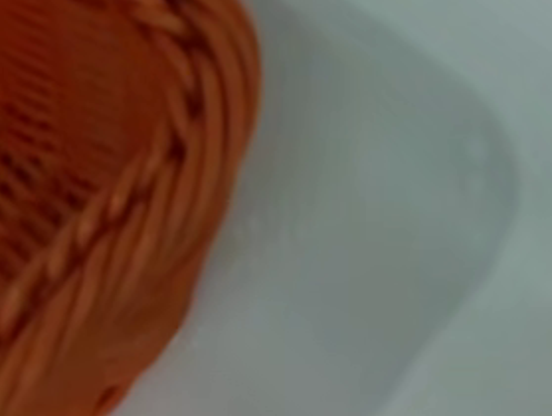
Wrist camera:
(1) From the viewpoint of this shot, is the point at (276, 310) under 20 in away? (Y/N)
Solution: Y.
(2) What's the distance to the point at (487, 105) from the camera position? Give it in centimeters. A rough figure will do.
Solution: Depth: 28 cm.
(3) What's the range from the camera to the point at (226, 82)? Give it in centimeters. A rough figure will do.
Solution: It's about 19 cm away.
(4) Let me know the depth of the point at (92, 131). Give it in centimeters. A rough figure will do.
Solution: The camera is 27 cm from the point at (92, 131).
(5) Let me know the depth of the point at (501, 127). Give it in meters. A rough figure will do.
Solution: It's about 0.27 m away.
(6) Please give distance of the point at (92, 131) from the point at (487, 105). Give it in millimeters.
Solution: Close to 90 mm.
